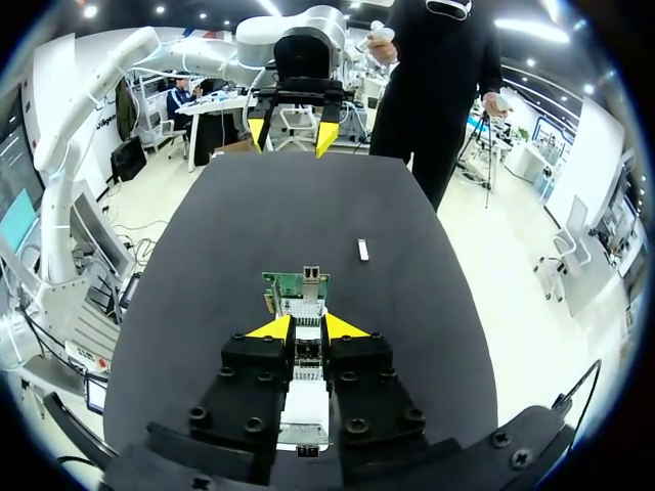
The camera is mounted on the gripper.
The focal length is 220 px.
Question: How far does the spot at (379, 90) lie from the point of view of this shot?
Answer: 387.2 cm.

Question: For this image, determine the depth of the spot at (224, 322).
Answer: 30.3 cm.

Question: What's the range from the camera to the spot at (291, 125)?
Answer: 222.2 cm.

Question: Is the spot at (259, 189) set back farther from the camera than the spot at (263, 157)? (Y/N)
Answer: N.

